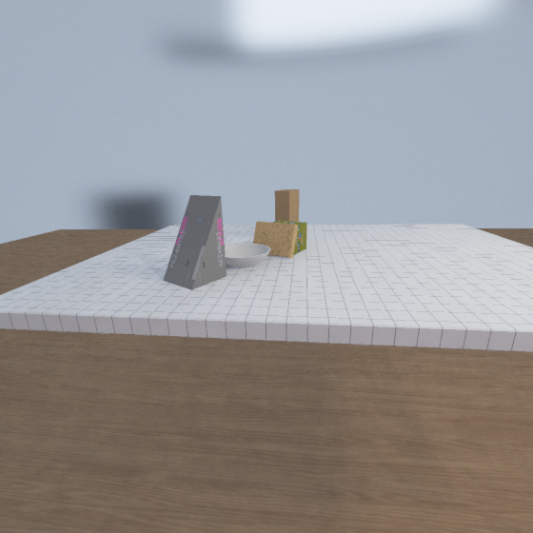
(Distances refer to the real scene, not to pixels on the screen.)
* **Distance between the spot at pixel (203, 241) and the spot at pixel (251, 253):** 17.7 centimeters
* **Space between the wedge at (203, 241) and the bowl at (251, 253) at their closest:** 2.0 centimeters
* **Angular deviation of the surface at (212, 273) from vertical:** 0°
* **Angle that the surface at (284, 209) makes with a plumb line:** 0°
